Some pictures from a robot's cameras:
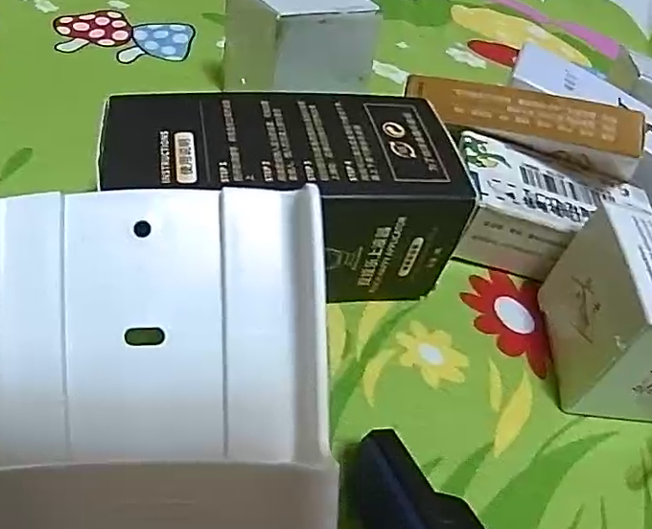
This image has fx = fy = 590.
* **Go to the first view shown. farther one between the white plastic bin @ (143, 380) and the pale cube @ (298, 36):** pale cube
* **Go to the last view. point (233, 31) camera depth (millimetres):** 184
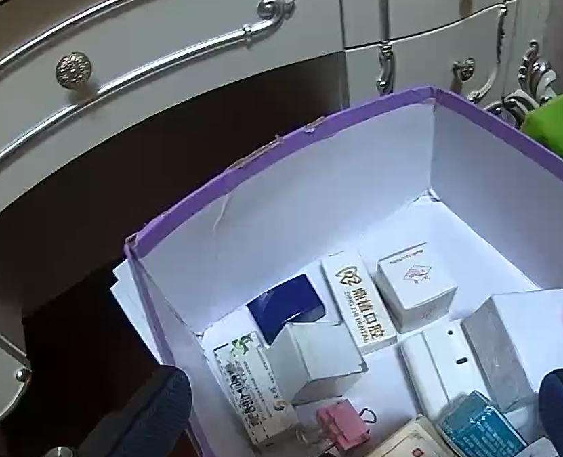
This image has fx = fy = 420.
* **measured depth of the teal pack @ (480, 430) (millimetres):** 177
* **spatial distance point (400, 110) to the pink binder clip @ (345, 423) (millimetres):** 217
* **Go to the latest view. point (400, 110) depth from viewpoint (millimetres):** 284
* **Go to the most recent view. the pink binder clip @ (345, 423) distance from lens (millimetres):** 237
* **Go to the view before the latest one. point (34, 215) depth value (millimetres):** 84
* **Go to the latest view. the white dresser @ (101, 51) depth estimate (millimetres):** 275
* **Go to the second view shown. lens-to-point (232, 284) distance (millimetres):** 300
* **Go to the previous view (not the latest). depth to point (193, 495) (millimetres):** 77
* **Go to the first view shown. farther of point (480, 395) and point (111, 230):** point (480, 395)
